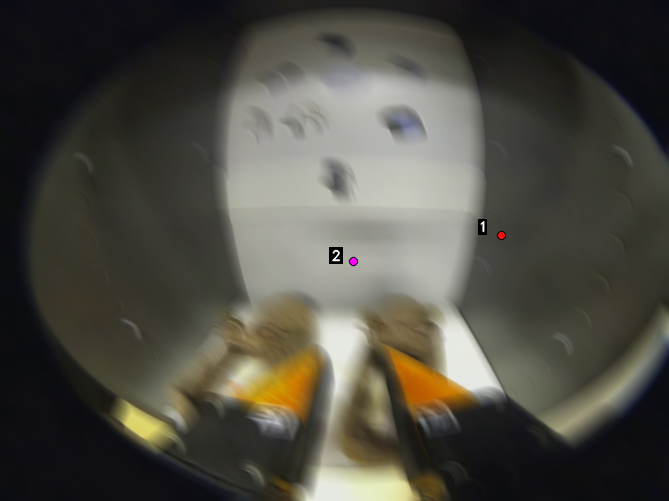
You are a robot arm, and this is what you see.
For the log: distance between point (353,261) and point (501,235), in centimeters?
18.0 cm
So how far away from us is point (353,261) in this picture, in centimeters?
28.6 cm
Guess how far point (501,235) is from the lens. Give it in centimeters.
19.2 cm
